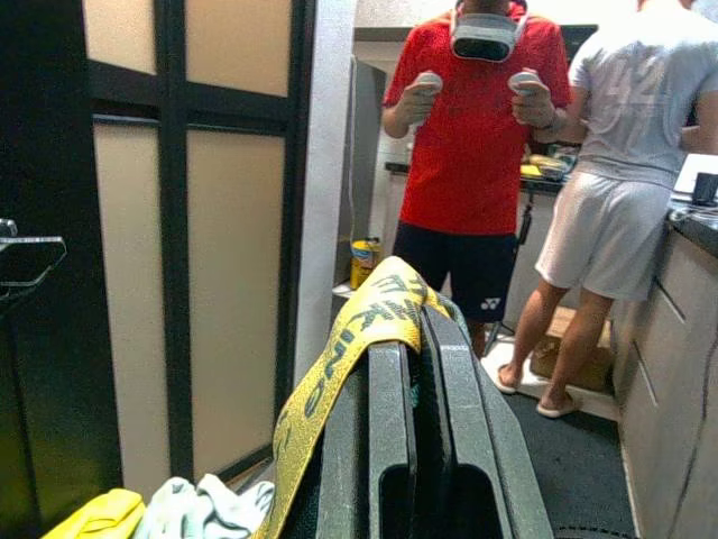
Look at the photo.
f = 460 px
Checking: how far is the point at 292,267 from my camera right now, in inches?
The point at 292,267 sits about 46 in away.
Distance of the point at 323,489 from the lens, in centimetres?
The point at 323,489 sits about 6 cm away.
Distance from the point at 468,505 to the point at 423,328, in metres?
Roughly 0.03 m.
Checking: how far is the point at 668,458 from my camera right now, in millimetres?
It's roughly 1071 mm from the lens.
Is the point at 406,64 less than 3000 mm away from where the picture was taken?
yes
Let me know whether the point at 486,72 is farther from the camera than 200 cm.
no
